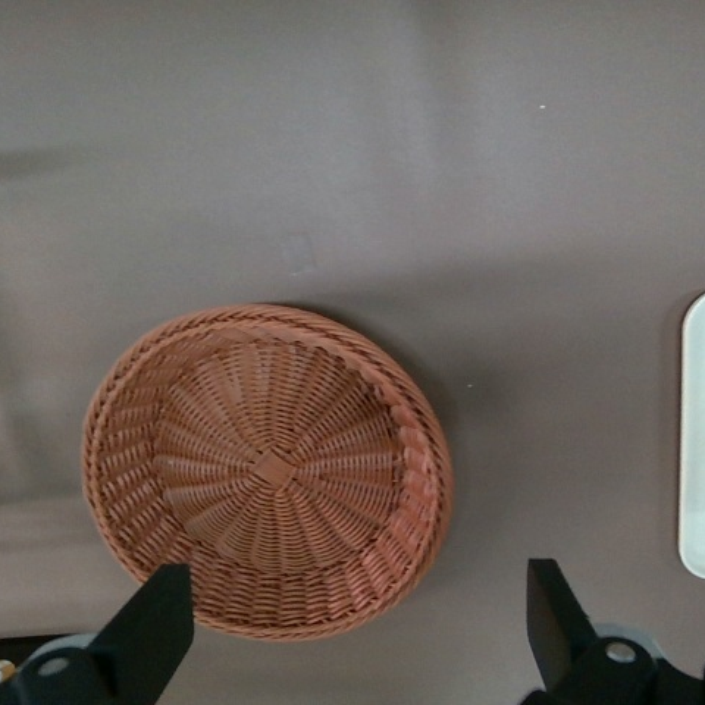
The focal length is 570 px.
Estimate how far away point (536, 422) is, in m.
0.486
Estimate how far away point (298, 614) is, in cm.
49.7
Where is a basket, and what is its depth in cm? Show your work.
Position in the image: (265, 451)
Endpoints: (116, 363), (420, 576)
Size in pixels = sqrt((420 - 116)^2 + (576 - 363)^2) = 371 px
Real size ≈ 29.1 cm
Depth = focal length * real size / size in pixels = 570 * 29.1 / 371 = 44.7 cm
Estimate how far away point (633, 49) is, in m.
0.410
